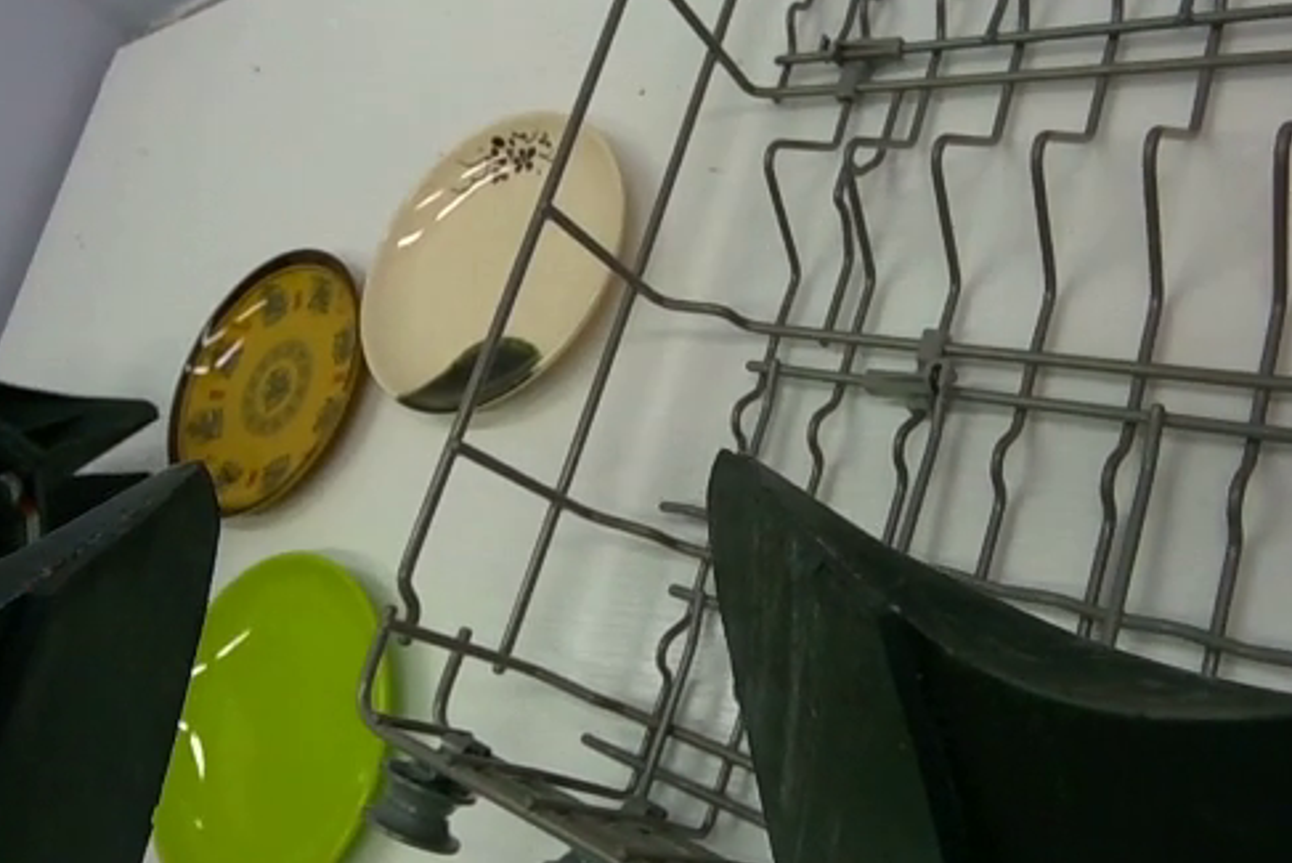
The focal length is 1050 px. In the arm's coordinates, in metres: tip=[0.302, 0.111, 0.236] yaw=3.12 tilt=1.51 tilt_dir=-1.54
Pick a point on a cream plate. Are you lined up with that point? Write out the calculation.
Cream plate: at (449, 250)
Spot straight below the gripper: (958, 757)
Offset right in the picture: about -0.172 m
Offset up in the picture: about 0.257 m
Picture right, in the arm's axes = (cos(yaw), sin(yaw)) = (cos(3.12), sin(3.12)) = (-1.000, 0.022)
Picture up, in the arm's axes = (-sin(yaw), cos(yaw)) = (-0.022, -1.000)
Move = offset right * picture right + offset up * picture up = -0.172 * (-1.000, 0.022) + 0.257 * (-0.022, -1.000) = (0.166, -0.261) m
Target = tip + move = (0.302, 0.111) + (0.166, -0.261) = (0.468, -0.150) m
Distance to move = sqrt(0.166^2 + (-0.261)^2) = 0.309 m
Lined up (within 0.02 m)? 0.309 >= 0.02, so no
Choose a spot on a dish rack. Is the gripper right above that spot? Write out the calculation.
Dish rack: at (1014, 46)
Spot straight below the gripper: (958, 757)
Offset right in the picture: about 0.080 m
Offset up in the picture: about 0.217 m
Picture right, in the arm's axes = (cos(yaw), sin(yaw)) = (cos(3.12), sin(3.12)) = (-1.000, 0.022)
Picture up, in the arm's axes = (-sin(yaw), cos(yaw)) = (-0.022, -1.000)
Move = offset right * picture right + offset up * picture up = 0.080 * (-1.000, 0.022) + 0.217 * (-0.022, -1.000) = (-0.085, -0.215) m
Target = tip + move = (0.302, 0.111) + (-0.085, -0.215) = (0.217, -0.104) m
Distance to move = sqrt((-0.085)^2 + (-0.215)^2) = 0.231 m
Lined up (within 0.02 m)? 0.231 >= 0.02, so no
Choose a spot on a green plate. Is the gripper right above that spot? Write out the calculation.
Green plate: at (271, 776)
Spot straight below the gripper: (958, 757)
Offset right in the picture: about -0.277 m
Offset up in the picture: about 0.035 m
Picture right, in the arm's axes = (cos(yaw), sin(yaw)) = (cos(3.12), sin(3.12)) = (-1.000, 0.022)
Picture up, in the arm's axes = (-sin(yaw), cos(yaw)) = (-0.022, -1.000)
Move = offset right * picture right + offset up * picture up = -0.277 * (-1.000, 0.022) + 0.035 * (-0.022, -1.000) = (0.276, -0.041) m
Target = tip + move = (0.302, 0.111) + (0.276, -0.041) = (0.578, 0.070) m
Distance to move = sqrt(0.276^2 + (-0.041)^2) = 0.279 m
Lined up (within 0.02 m)? 0.279 >= 0.02, so no
